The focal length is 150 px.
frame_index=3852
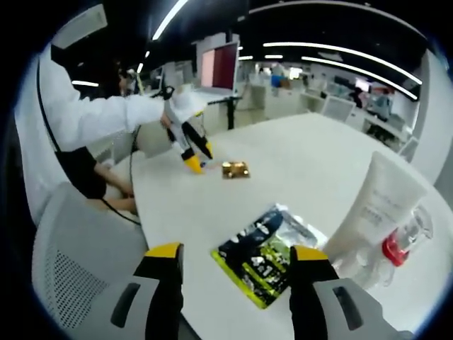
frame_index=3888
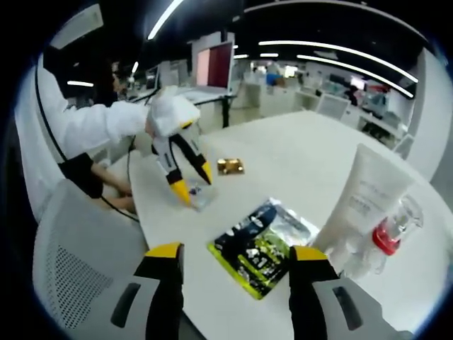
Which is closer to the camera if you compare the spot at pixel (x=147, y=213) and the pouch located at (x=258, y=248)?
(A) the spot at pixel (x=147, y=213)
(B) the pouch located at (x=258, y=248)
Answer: (B)
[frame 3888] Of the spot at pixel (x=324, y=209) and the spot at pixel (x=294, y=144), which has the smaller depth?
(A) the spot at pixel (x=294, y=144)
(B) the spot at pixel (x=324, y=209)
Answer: (B)
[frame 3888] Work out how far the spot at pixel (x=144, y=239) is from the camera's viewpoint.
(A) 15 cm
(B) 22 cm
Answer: (B)
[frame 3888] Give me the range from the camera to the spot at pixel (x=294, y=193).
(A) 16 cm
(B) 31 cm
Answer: (B)
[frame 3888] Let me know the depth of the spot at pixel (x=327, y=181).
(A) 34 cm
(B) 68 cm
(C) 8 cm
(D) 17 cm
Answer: (A)
